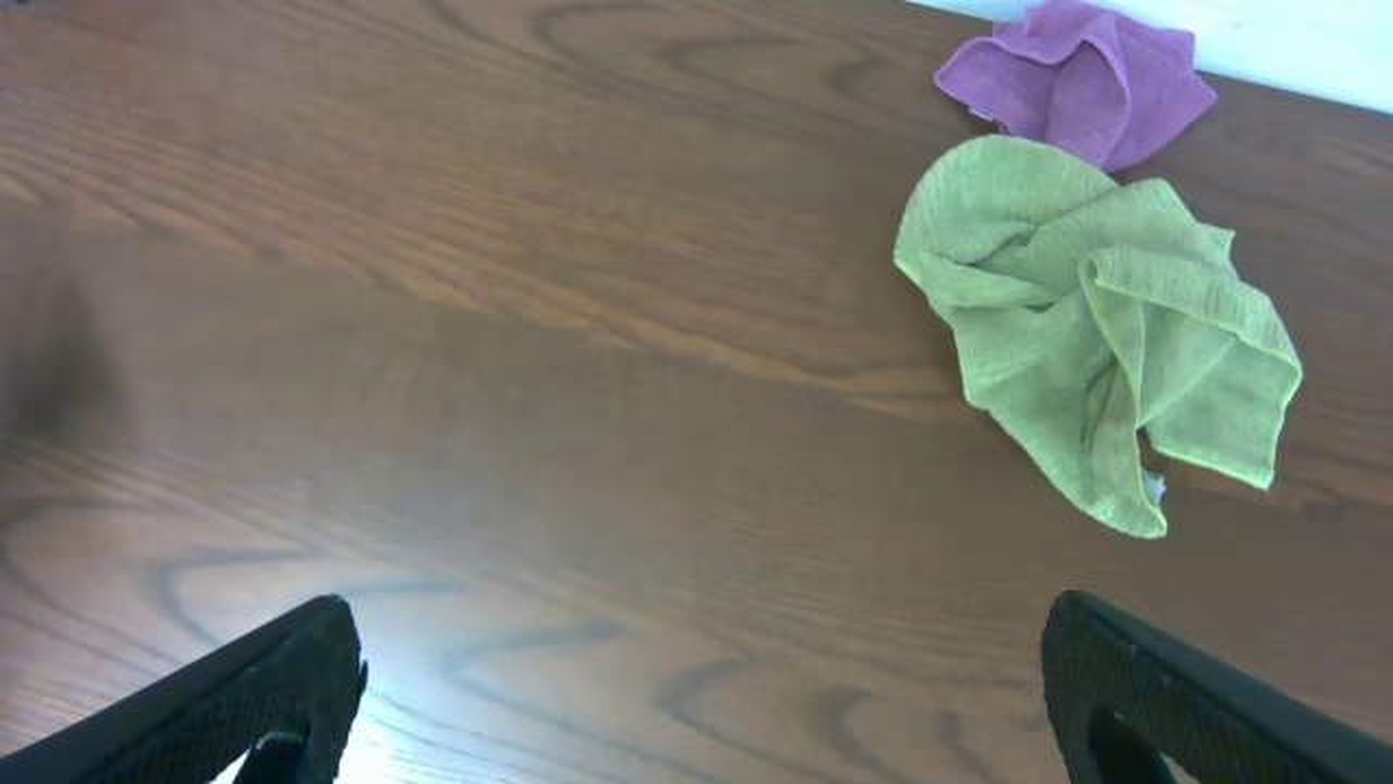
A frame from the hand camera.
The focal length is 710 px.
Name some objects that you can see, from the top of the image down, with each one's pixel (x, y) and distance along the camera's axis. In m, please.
purple cloth: [1106, 88], 0.511 m
green cloth: [1087, 312], 0.448 m

